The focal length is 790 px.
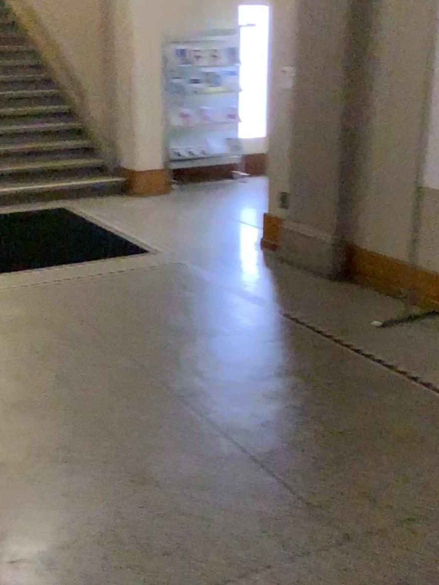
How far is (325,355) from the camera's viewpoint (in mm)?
3969

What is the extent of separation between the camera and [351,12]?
4936mm

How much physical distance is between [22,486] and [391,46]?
3331mm

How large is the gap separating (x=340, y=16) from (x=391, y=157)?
3.03 feet

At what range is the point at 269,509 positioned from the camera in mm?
2652

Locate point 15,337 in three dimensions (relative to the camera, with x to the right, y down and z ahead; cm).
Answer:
(-110, 24, 420)

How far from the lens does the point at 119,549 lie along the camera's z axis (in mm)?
2423

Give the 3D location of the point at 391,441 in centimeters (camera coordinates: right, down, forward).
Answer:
(67, 58, 310)

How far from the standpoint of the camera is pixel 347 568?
2.35m

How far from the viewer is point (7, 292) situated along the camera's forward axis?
493 centimetres

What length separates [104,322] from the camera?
4.43 metres

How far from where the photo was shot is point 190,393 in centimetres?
353

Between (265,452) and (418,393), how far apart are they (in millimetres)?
895

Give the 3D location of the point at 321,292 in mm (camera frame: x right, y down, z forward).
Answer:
(633, 3, 4998)

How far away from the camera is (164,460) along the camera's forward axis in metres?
2.96
